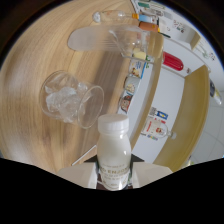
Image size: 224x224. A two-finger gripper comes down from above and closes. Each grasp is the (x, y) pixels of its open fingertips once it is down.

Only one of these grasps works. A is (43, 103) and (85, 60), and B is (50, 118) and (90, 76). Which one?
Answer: B

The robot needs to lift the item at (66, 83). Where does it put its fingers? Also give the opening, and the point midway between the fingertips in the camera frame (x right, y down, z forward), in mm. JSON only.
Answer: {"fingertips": [[65, 128], [85, 74]], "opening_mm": 85, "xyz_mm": [-55, -17, 117]}

